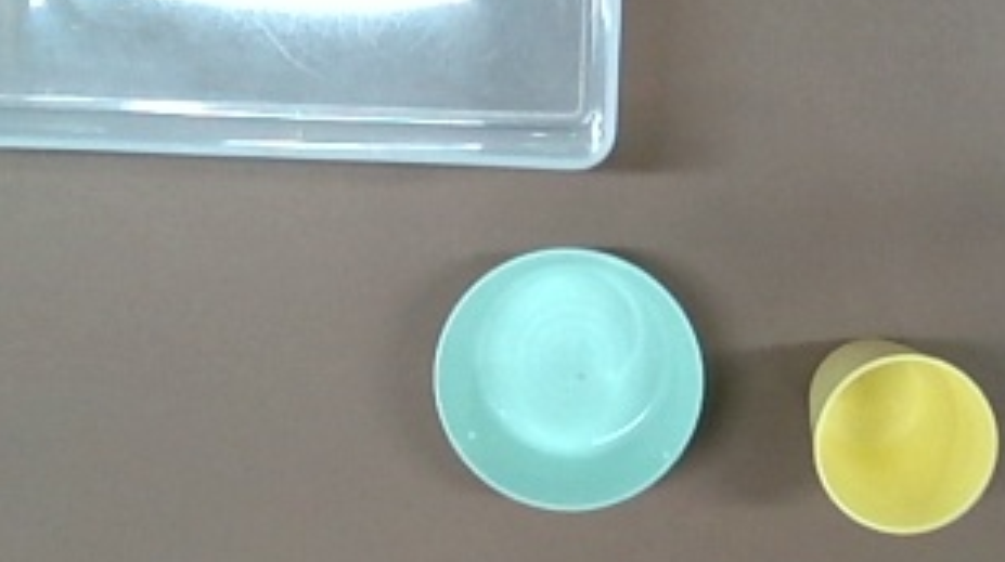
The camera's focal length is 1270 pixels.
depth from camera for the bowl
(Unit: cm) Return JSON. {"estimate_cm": 60.1}
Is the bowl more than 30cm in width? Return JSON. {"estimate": false}
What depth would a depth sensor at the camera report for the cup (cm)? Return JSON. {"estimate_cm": 57.6}
